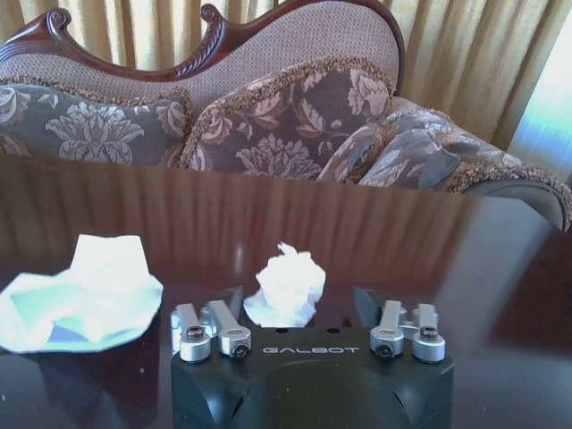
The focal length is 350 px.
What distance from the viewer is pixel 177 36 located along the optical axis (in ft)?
5.974

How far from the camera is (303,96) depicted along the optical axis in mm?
1216

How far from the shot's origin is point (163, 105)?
126.1 cm

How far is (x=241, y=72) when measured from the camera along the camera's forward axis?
1.372 metres

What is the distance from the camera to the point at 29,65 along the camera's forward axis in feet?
4.277

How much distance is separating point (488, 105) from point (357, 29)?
1225mm

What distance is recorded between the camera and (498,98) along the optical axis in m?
2.069

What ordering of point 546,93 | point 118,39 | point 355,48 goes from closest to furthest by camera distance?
1. point 355,48
2. point 546,93
3. point 118,39

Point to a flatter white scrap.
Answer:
(81, 290)

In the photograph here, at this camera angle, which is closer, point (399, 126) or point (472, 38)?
point (399, 126)

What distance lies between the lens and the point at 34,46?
1.324 m

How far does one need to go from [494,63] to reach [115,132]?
6.720 feet

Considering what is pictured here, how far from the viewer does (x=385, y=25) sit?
1355 millimetres

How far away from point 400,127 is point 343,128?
0.632ft

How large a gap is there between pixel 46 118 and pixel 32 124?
47 millimetres

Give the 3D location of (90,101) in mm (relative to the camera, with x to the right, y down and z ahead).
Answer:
(-681, -409, 1232)

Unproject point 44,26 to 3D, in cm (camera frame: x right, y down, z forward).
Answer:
(-90.3, -72.2, 131.5)

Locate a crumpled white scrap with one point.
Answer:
(286, 286)

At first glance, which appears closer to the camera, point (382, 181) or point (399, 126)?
point (382, 181)
